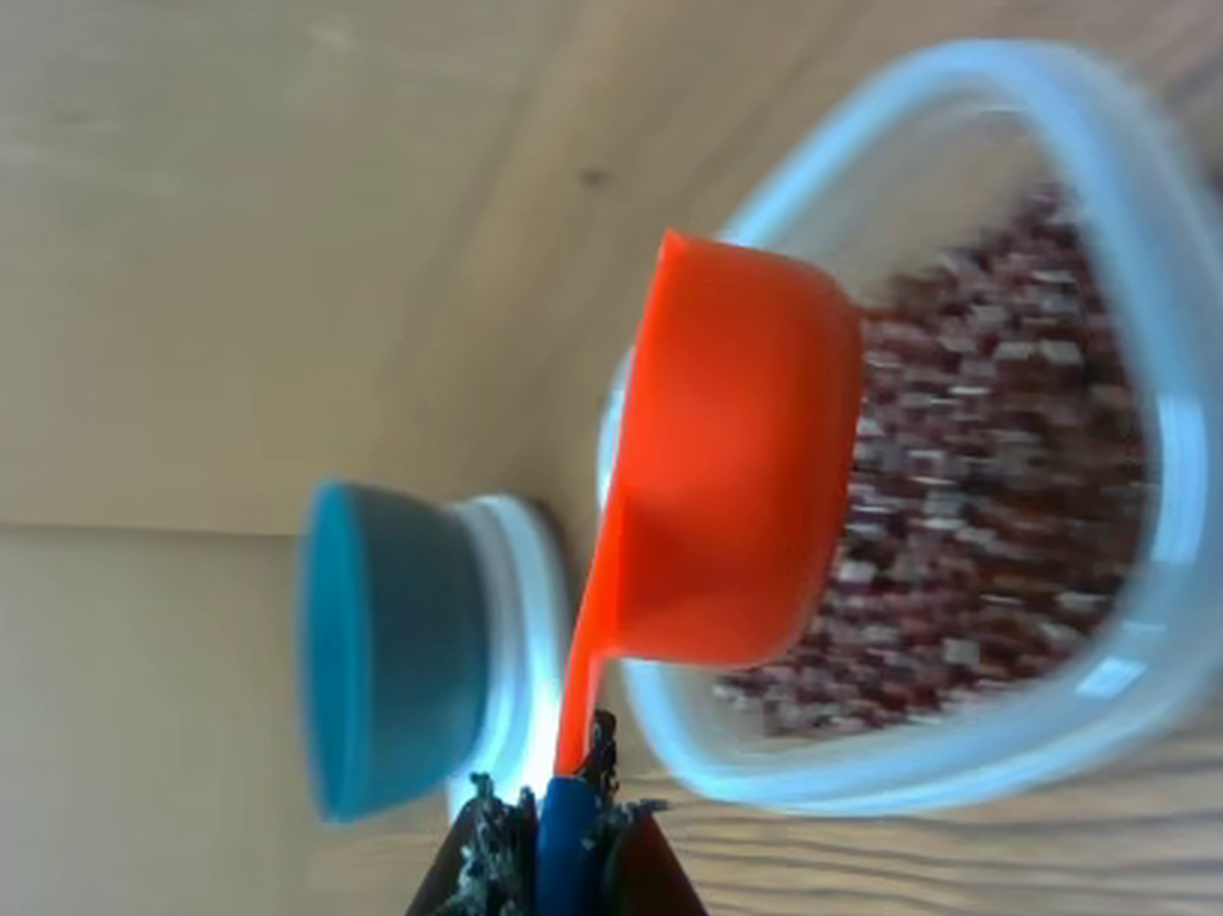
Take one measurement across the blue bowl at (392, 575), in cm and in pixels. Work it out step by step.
True size ≈ 13.9 cm
Edge pixels: (395, 494), (395, 803)
Size in pixels = 803 − 494 = 309 px
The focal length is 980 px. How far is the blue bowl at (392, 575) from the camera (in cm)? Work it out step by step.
Distance = focal length × true size ÷ size in pixels = 980 × 13.9 ÷ 309 = 44.1 cm
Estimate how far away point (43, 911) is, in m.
1.06
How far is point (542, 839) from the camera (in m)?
0.08
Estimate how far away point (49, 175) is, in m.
0.57
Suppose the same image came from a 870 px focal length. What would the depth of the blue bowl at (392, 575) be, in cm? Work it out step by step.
Distance = focal length × true size ÷ size in pixels = 870 × 13.9 ÷ 309 = 39.1 cm
